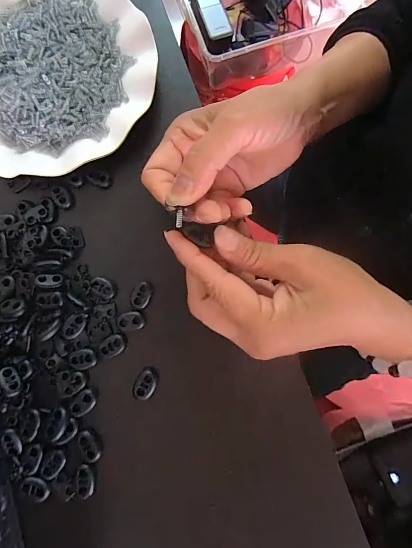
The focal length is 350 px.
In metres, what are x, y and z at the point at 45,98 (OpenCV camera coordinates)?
(-0.128, -0.144, 0.249)

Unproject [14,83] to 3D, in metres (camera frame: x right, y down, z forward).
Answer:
(-0.150, -0.153, 0.241)

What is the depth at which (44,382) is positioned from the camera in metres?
0.271

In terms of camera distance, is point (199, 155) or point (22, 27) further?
point (22, 27)

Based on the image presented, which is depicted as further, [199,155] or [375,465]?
[375,465]

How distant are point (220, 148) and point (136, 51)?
0.501ft

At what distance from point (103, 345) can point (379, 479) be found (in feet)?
1.596

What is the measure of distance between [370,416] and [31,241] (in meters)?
0.559

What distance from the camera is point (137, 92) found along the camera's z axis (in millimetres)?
265

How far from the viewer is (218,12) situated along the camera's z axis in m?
0.634

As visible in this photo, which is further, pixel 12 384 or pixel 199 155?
pixel 12 384

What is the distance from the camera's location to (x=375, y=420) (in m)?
0.600

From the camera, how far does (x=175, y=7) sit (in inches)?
60.77

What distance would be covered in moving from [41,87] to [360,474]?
24.89 inches

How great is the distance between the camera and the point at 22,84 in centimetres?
24.2

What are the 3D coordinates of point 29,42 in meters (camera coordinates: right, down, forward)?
(-0.146, -0.195, 0.248)

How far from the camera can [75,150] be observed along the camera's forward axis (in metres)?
0.262

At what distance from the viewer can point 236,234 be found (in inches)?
8.61

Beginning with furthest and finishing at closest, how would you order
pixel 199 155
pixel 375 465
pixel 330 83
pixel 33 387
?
1. pixel 375 465
2. pixel 33 387
3. pixel 330 83
4. pixel 199 155

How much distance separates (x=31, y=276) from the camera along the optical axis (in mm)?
268

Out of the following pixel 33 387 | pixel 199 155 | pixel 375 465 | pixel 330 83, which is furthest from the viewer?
pixel 375 465

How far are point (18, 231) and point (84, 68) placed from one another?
0.146 metres

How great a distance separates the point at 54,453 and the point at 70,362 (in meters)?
0.062
